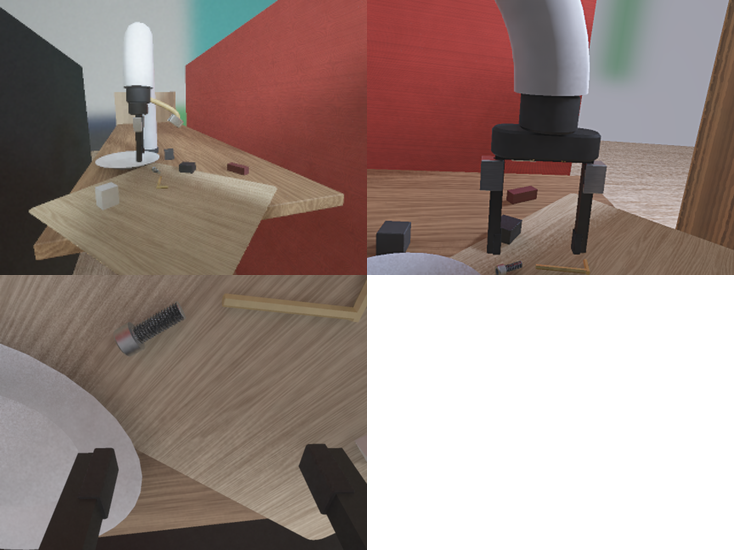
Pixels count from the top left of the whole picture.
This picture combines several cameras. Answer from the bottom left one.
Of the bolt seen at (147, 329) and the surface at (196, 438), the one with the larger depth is the surface at (196, 438).
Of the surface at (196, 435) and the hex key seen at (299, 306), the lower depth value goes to the hex key seen at (299, 306).
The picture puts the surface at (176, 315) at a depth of 132 mm.
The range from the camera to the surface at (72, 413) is 164 mm.
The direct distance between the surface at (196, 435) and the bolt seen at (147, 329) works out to 90 mm.
